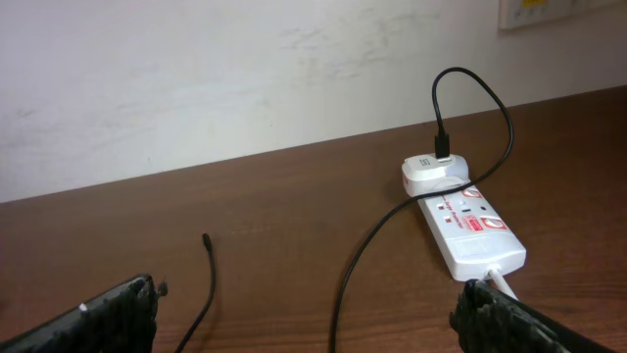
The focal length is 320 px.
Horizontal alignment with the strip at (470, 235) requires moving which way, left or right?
right
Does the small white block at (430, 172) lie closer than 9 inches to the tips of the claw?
no
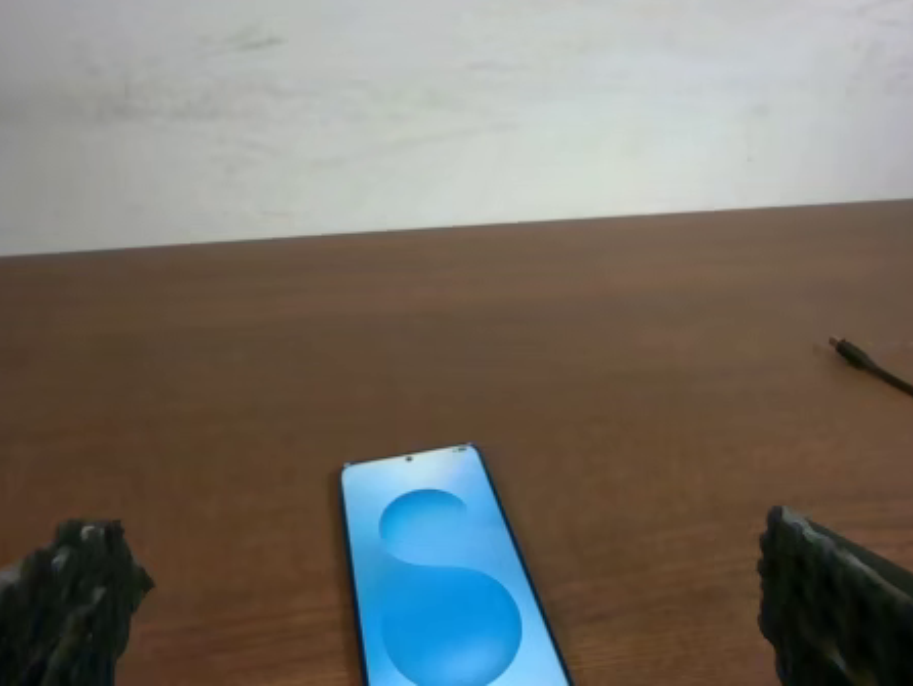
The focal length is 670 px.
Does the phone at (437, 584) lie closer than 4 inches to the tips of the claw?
no
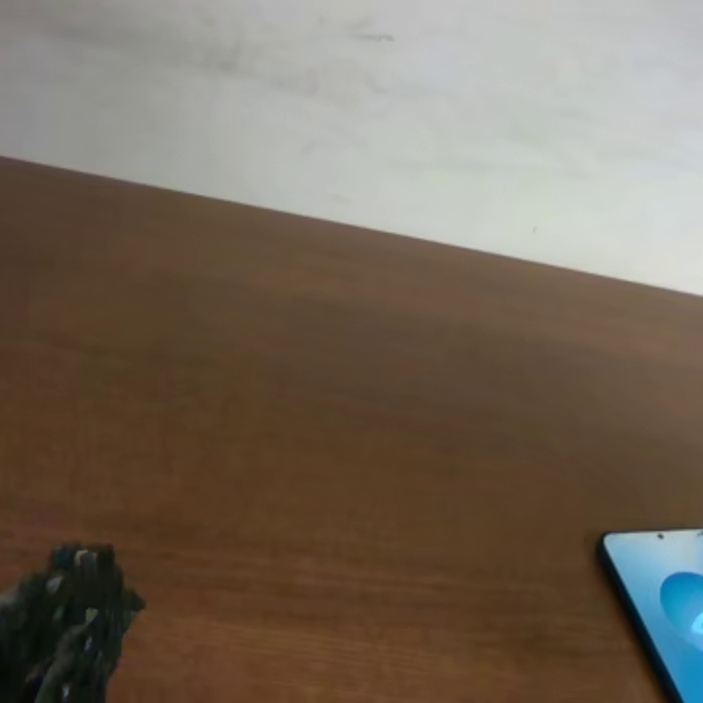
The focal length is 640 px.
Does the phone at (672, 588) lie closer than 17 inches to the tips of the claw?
yes
